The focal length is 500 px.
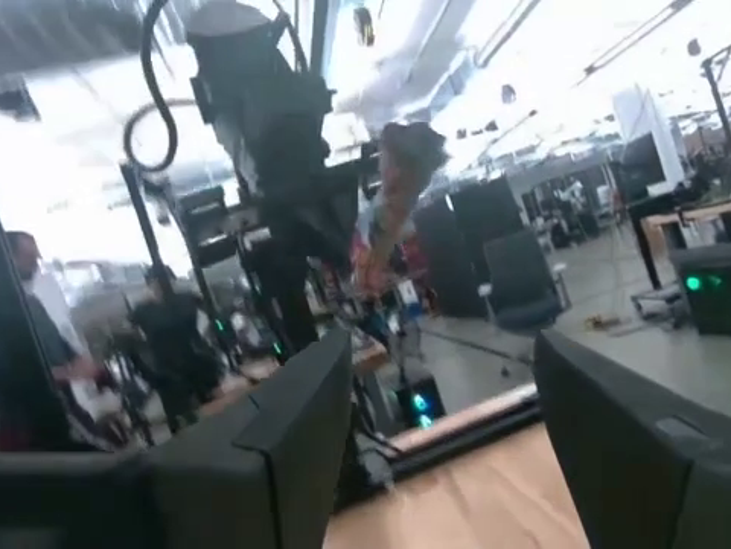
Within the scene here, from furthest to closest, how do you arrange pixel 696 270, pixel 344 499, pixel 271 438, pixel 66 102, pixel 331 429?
1. pixel 66 102
2. pixel 696 270
3. pixel 344 499
4. pixel 331 429
5. pixel 271 438

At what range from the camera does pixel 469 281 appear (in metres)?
4.75

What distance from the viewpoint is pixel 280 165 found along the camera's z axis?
375mm

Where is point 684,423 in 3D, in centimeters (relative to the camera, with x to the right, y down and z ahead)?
(4.2, 2.0, 6.1)

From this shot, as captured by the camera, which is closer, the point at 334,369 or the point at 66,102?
the point at 334,369

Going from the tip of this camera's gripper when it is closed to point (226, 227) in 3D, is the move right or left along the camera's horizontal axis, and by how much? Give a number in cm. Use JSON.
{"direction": "left", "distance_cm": 12.0}

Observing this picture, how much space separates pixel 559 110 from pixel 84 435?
5024mm

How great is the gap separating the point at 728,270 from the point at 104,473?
3.84 meters

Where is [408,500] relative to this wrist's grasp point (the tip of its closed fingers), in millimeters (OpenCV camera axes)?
(43, 302, 580)

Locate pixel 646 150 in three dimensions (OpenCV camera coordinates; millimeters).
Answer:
(2273, -1004, 3742)

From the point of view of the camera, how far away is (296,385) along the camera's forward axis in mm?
77

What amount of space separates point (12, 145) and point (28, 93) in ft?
1.34

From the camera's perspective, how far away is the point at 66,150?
13.306 feet

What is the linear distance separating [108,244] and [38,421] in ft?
11.35

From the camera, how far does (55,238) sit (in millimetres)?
3761

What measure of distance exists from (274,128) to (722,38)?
453.6 cm

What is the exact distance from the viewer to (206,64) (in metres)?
0.37

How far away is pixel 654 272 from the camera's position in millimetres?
4371

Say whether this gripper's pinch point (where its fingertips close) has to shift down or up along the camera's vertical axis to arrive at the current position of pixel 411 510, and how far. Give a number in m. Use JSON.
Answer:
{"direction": "down", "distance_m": 0.302}

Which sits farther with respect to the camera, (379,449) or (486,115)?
(486,115)

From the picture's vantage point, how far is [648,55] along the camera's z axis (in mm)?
4113

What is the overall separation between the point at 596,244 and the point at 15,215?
5044 mm

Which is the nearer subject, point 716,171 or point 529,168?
point 716,171

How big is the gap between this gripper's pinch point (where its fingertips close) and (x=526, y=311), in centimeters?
355.5

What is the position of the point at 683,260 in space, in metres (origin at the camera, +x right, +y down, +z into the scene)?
(2.325, -0.107, 3.370)

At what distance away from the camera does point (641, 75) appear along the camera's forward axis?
416.1cm

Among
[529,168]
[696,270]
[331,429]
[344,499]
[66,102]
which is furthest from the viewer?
[529,168]
